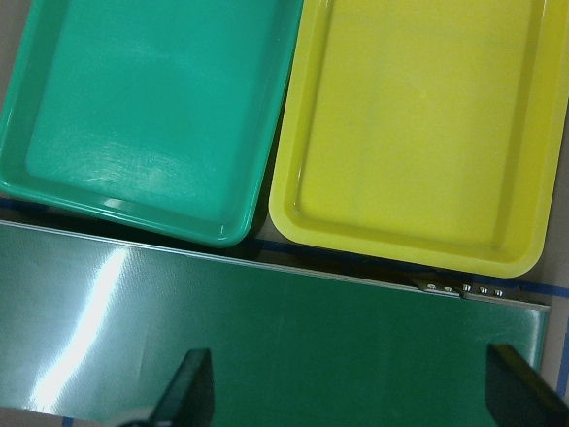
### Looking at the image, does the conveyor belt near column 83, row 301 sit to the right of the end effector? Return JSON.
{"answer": false}

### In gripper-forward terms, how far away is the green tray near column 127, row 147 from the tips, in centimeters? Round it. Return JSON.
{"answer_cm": 29}

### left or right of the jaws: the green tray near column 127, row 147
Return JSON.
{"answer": "left"}

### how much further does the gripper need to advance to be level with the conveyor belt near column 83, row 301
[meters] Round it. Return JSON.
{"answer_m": 0.21}

